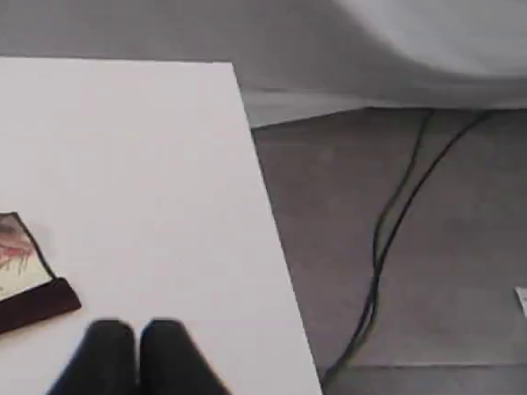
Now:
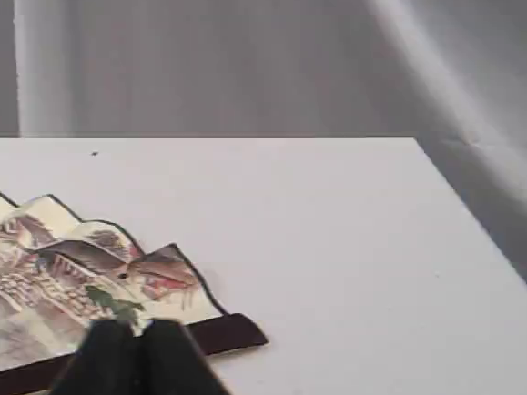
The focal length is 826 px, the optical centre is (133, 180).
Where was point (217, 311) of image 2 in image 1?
[47, 276]
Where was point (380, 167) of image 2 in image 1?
[198, 104]
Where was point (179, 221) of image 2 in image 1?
[23, 170]
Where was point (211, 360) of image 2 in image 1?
[38, 325]
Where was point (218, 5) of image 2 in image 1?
out of view
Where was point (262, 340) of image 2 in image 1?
[77, 305]
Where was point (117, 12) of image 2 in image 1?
out of view
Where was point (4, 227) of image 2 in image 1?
out of view
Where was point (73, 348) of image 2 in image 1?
out of view
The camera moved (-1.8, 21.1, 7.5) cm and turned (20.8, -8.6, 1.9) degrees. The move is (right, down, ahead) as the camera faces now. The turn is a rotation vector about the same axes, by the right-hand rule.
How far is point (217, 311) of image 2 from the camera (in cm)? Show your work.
Same point in image 1: (47, 276)
Lens distortion: small
With the camera's turn undone = (47, 276) rotated by (-20.8, 8.6, -1.9) degrees = (179, 609)
Shift in y = 609 - 311 = 298 px
Pixels from centre = 609 - 180 = 429 px
Depth = (focal length × move down - pixels from centre × move ahead) / shift = (826 × 21.1 - 429 × 7.5) / 298 = (17428.6 - 3217.5) / 298 = 14211.1 / 298 = 47.7 cm
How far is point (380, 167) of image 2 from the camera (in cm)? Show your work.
Same point in image 1: (198, 104)
Lens distortion: small
With the camera's turn undone = (198, 104) rotated by (-20.8, 8.6, -1.9) degrees = (333, 408)
Shift in y = 408 - 167 = 241 px
Pixels from centre = 408 - 180 = 228 px
Depth = (focal length × move down - pixels from centre × move ahead) / shift = (826 × 21.1 - 228 × 7.5) / 241 = (17428.6 - 1710) / 241 = 15718.6 / 241 = 65.2 cm
